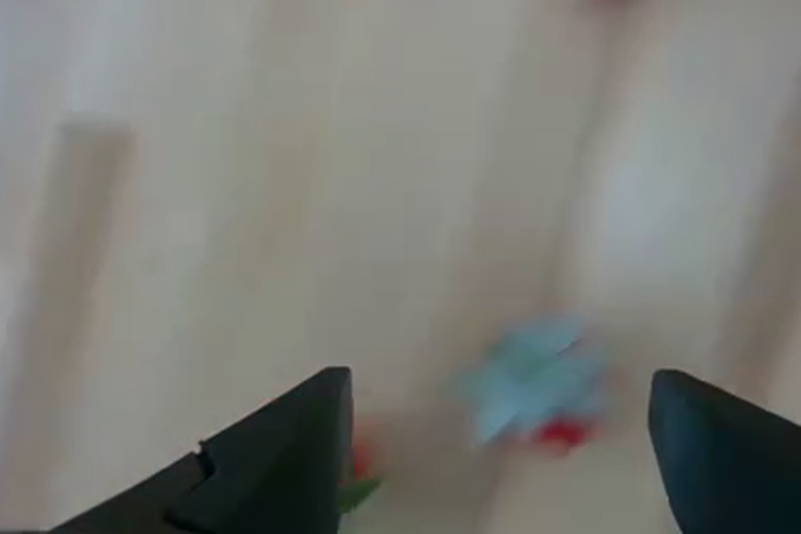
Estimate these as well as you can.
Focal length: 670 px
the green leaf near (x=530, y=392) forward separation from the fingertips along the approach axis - 9cm
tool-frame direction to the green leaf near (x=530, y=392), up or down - down
